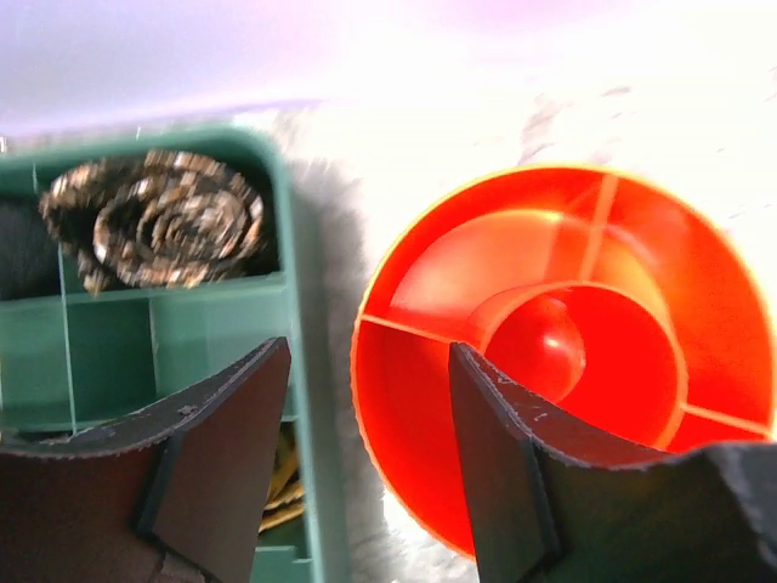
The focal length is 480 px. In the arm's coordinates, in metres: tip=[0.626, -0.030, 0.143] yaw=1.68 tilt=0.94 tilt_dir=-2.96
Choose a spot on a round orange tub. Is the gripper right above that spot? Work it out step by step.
Round orange tub: at (505, 248)
Spot straight below the gripper: (395, 340)
Error right in the picture ≈ 0.057 m
Error up in the picture ≈ 0.048 m
Picture right, in the arm's axes = (cos(yaw), sin(yaw)) = (cos(1.68), sin(1.68)) = (-0.109, 0.994)
Picture up, in the arm's axes = (-sin(yaw), cos(yaw)) = (-0.994, -0.109)
Move = error right × picture right + error up × picture up = 0.057 × (-0.109, 0.994) + 0.048 × (-0.994, -0.109) = (-0.054, 0.051) m
Target = tip + move = (0.626, -0.030) + (-0.054, 0.051) = (0.572, 0.021) m
Distance to move = √((-0.054)² + 0.051²) = 0.074 m
Lined up (within 0.02 m)? 0.074 ≥ 0.02, so no
